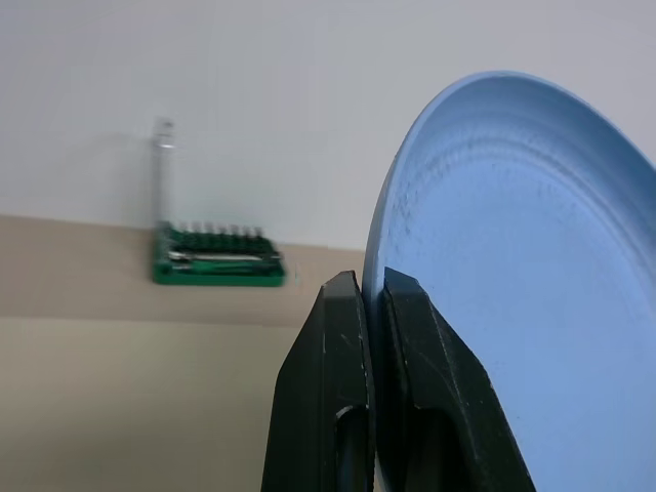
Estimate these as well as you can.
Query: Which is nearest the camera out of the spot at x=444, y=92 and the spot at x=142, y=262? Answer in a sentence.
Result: Weighing the spot at x=444, y=92 against the spot at x=142, y=262 for camera distance, the nearer is the spot at x=444, y=92.
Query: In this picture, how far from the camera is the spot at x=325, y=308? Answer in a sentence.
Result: As far as I can tell, the spot at x=325, y=308 is 75 millimeters from the camera.
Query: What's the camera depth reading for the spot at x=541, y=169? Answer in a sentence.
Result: Measured from the camera, the spot at x=541, y=169 is 174 millimeters away.
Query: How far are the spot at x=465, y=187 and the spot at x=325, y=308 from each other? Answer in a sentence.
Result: From the spot at x=465, y=187 to the spot at x=325, y=308 it is 94 millimeters.
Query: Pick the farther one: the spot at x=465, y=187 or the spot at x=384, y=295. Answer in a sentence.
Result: Of the pair the spot at x=465, y=187 and the spot at x=384, y=295, the one farther out is the spot at x=465, y=187.
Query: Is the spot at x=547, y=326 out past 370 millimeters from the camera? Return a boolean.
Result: false
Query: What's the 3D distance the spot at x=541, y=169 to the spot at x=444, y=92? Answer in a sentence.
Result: The 3D distance between the spot at x=541, y=169 and the spot at x=444, y=92 comes to 71 millimeters.
